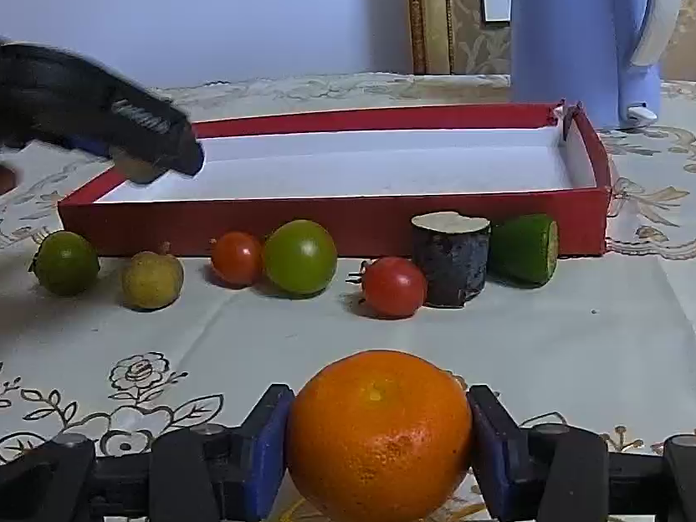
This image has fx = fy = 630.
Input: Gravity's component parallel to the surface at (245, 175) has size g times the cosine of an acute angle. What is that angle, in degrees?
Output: 90
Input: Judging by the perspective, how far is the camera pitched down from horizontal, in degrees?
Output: 26
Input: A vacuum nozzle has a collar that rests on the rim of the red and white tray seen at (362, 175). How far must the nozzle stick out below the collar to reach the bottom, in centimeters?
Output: 3.2
